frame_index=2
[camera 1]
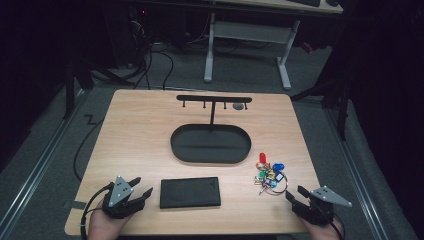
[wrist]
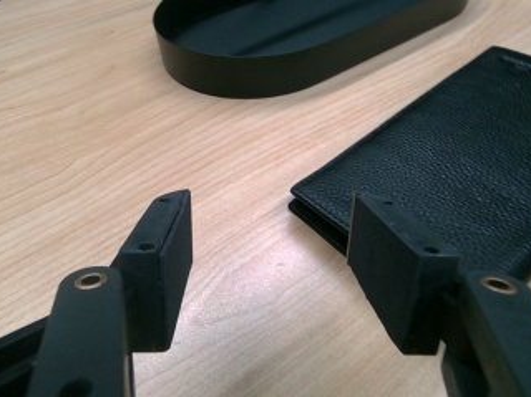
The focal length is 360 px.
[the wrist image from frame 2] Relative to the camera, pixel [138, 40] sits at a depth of 12.1 inches.
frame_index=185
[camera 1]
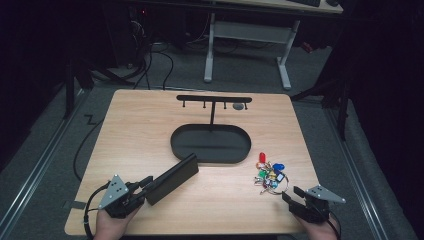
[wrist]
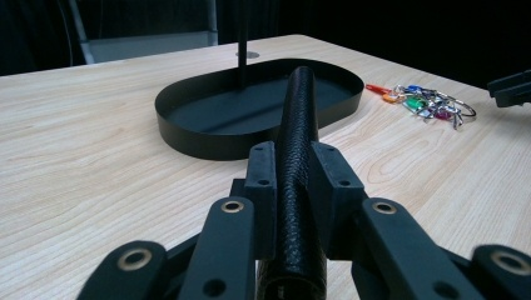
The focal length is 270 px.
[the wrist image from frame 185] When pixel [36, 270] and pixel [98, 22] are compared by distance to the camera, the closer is pixel [36, 270].
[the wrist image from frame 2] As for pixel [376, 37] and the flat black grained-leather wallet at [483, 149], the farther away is pixel [376, 37].
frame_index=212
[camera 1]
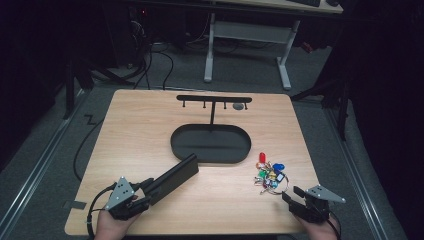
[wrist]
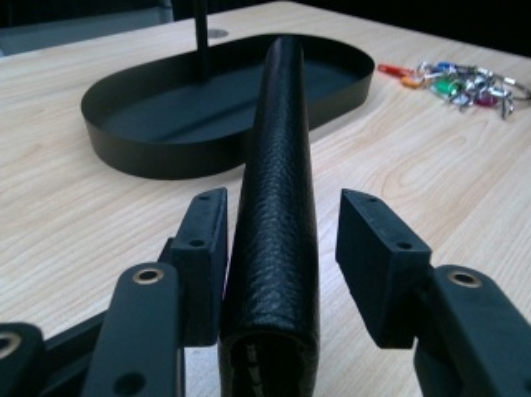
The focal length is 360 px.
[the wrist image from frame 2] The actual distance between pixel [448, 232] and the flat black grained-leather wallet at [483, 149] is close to 2.3 inches.
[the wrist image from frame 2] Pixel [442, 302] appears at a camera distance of 2.9 inches.
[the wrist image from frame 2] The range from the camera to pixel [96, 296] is 2.4 inches.
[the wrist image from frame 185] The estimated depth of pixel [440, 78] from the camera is 20.8 inches.
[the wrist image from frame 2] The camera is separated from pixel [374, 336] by 5.6 inches.
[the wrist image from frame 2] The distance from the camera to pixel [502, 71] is 9.0 inches.
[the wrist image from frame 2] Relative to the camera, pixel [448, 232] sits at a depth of 6.1 inches.
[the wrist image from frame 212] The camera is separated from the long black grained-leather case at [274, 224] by 3.6 inches.
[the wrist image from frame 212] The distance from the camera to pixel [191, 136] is 11.6 inches.
